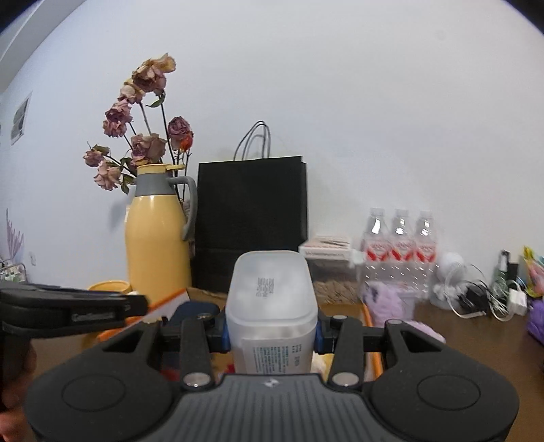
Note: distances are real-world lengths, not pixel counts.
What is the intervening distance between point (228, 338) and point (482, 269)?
73.1 centimetres

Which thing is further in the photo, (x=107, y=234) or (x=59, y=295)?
(x=107, y=234)

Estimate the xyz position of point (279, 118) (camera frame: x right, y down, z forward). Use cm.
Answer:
(1.7, -32.7, 59.4)

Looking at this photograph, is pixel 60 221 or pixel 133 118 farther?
pixel 60 221

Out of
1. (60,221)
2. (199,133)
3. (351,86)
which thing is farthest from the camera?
(60,221)

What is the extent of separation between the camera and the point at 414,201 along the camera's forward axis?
0.547 metres

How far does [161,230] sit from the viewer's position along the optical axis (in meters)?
0.447

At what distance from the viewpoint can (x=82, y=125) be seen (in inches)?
30.40

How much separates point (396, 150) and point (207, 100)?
0.533m

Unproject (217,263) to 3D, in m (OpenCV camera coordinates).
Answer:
(-0.129, 0.042, 0.574)

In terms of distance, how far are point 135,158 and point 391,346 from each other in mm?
573

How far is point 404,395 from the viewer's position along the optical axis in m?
0.046

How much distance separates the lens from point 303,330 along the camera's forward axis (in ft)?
0.308

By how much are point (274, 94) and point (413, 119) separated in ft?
1.202

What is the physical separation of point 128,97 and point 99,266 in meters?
0.684

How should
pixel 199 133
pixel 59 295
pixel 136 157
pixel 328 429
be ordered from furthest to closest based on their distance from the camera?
pixel 199 133
pixel 136 157
pixel 59 295
pixel 328 429

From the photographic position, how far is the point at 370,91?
1.718ft

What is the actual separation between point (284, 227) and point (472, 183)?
1.687 ft

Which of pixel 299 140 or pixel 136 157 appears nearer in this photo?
pixel 136 157

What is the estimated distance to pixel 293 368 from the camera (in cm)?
10.0

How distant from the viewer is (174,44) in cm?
61.8

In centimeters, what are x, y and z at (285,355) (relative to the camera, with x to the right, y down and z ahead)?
(0.5, 4.5, 9.6)

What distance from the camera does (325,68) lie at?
0.537 metres
